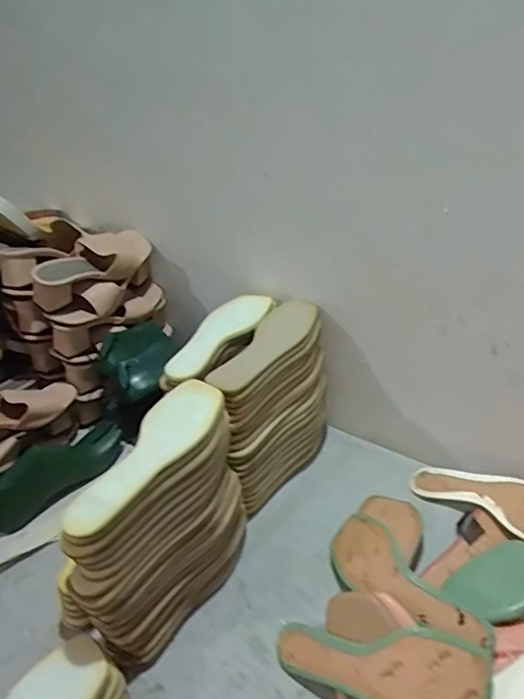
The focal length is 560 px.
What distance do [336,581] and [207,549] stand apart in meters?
0.182

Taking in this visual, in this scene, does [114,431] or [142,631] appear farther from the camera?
[114,431]

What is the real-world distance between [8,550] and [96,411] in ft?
0.954

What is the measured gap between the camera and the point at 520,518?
75.1 centimetres

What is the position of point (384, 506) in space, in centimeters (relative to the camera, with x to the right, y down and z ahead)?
(17.7, 22.6, 80.2)

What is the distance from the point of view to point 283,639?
2.148 ft

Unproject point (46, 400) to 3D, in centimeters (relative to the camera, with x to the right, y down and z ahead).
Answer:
(-36.3, 8.6, 94.4)

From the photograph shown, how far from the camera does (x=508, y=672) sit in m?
0.598

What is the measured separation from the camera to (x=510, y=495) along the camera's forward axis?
0.781 meters

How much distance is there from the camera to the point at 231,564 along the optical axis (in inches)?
29.92

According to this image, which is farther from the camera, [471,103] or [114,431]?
[114,431]

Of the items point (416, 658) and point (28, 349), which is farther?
point (28, 349)

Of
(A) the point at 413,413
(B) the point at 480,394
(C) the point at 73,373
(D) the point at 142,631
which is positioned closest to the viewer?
(D) the point at 142,631

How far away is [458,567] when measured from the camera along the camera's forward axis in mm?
721

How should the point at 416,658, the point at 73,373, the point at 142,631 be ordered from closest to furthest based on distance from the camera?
the point at 416,658, the point at 142,631, the point at 73,373

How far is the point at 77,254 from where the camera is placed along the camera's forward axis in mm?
1018

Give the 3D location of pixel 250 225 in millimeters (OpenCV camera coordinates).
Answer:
(-19, -200, 904)

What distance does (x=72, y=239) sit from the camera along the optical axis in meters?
1.022

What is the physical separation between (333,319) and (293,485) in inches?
10.67

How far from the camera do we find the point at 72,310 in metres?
0.948

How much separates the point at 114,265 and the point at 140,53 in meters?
0.575

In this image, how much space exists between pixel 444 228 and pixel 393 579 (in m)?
0.424

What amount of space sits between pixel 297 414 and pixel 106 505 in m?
0.385
